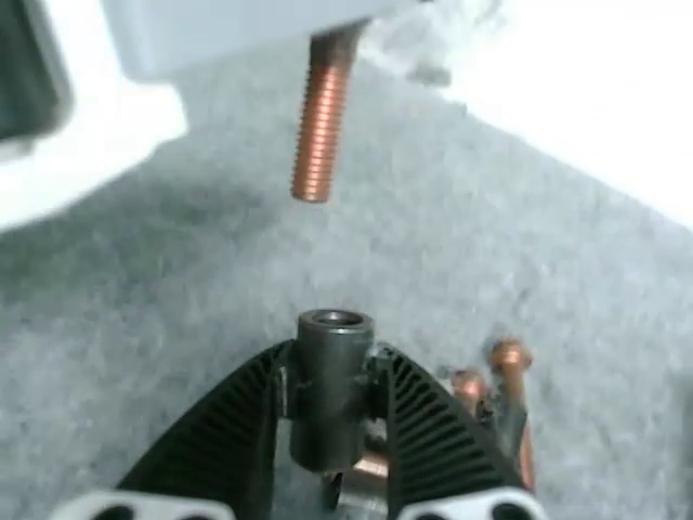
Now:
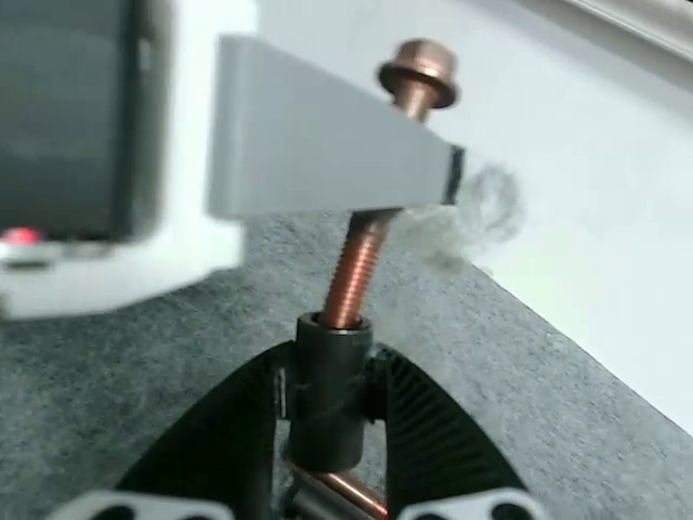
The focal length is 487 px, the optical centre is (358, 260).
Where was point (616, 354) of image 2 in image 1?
[684, 199]
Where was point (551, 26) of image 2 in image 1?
out of view
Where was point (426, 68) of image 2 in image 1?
out of view
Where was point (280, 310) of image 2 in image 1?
[296, 219]
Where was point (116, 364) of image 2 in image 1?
[126, 305]
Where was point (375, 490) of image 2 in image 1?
hidden
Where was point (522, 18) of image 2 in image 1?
out of view
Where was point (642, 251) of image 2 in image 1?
out of view
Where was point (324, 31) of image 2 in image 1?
out of view
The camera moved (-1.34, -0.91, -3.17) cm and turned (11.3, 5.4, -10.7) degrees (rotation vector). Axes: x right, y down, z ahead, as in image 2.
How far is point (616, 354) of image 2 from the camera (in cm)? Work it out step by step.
Same point in image 1: (684, 199)
Lens distortion: small
Corrected for the turn = (684, 199) rotated by (-11.3, -5.4, 10.7) degrees = (620, 350)
Disparity in x = 620 - 616 = 4 px, too small to triangulate
Depth by eye ~ 43.2 cm
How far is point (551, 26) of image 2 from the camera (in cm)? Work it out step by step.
Same point in image 1: out of view, so can't triangulate
Depth by eye ~ 41.5 cm
